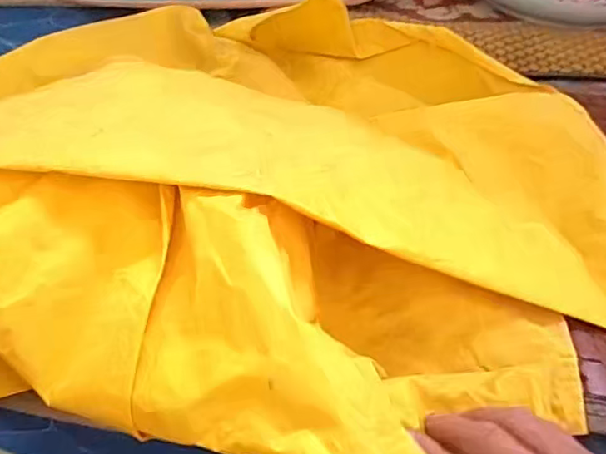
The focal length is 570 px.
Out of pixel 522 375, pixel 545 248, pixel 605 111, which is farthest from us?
pixel 605 111

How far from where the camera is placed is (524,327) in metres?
0.448

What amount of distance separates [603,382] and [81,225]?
0.357 m

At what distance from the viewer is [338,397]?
0.298 metres

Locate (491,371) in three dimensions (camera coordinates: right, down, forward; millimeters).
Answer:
(119, 95, 416)

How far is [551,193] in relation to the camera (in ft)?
1.768

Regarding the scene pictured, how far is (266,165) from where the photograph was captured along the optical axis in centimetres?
40.4

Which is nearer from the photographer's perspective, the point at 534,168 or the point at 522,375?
the point at 522,375

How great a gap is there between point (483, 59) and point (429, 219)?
295 mm

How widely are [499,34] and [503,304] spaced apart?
499mm

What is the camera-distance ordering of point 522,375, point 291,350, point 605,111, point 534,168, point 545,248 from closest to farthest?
point 291,350 < point 522,375 < point 545,248 < point 534,168 < point 605,111

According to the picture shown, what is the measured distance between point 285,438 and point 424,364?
0.551 ft

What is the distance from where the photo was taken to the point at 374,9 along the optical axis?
2.913ft

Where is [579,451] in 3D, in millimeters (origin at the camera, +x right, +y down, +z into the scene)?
(141, 119, 344)

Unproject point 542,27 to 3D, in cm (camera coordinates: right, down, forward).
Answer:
(31.1, -27.2, 84.3)

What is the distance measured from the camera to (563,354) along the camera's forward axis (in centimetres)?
43.2

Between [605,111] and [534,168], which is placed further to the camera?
[605,111]

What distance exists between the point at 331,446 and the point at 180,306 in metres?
0.117

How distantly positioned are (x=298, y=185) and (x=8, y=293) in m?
0.206

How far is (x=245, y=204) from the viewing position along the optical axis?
1.212 ft

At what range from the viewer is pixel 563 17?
844mm

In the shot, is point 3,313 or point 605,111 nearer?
point 3,313

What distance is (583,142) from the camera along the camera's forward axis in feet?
1.801
